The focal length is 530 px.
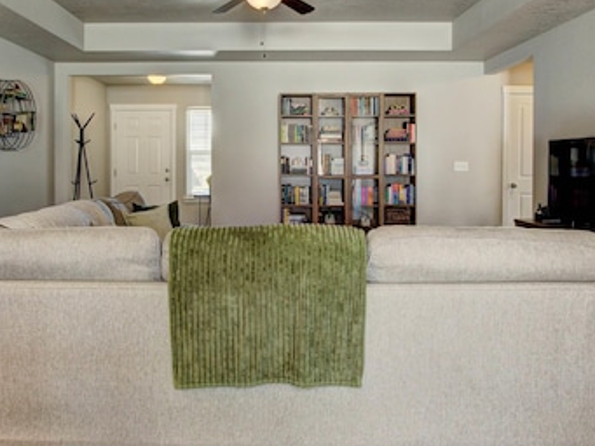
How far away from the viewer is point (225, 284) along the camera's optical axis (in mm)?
1813

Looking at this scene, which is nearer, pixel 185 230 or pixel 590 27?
pixel 185 230

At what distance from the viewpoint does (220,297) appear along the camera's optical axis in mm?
1816

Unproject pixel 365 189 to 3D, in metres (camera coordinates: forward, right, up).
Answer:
(6.29, 0.79, 0.42)

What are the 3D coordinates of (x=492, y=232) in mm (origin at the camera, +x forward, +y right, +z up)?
(1971, 698, -26)

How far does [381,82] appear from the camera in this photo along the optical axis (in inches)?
237

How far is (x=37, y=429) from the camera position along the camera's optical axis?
187 cm

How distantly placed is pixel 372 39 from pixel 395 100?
103 centimetres

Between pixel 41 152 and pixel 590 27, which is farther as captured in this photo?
pixel 41 152

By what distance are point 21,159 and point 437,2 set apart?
4.16m

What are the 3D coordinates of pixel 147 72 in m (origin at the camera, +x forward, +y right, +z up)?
(5.88, -1.75, 1.76)

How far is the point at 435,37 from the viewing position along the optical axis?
5.31 m

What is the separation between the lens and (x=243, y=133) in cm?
598

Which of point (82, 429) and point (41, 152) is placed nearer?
point (82, 429)

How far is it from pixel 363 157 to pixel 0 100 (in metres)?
3.89

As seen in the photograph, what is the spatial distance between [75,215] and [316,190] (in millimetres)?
3670

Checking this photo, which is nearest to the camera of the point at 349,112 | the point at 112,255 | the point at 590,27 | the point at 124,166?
the point at 112,255

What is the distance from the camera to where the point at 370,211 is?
20.7ft

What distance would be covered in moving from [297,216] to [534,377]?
4457 millimetres

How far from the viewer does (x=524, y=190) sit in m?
6.30

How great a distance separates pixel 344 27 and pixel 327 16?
33 cm

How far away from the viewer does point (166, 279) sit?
1870 millimetres

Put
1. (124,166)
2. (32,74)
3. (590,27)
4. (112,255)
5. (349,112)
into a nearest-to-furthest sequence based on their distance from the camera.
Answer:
(112,255), (590,27), (32,74), (349,112), (124,166)
